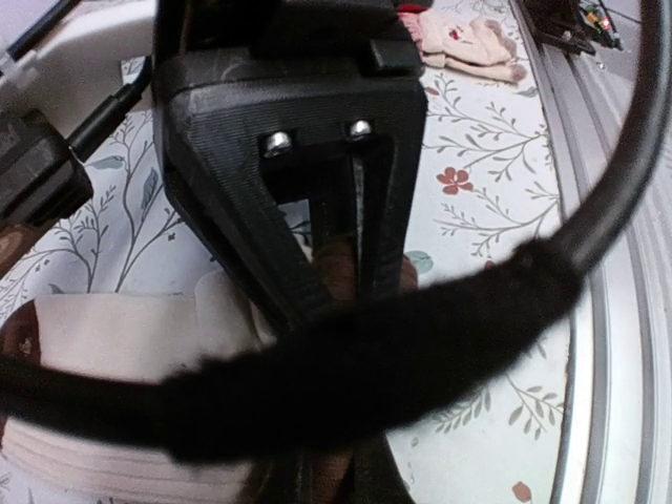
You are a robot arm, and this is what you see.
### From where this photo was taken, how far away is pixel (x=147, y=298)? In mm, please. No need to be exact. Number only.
132

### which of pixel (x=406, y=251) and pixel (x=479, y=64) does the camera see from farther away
pixel (x=479, y=64)

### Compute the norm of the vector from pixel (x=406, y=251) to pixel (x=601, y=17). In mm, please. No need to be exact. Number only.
470

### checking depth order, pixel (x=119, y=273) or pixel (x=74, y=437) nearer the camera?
pixel (x=74, y=437)

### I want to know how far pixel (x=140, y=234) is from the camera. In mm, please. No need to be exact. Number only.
151

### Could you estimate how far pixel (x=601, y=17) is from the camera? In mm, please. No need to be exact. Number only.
309

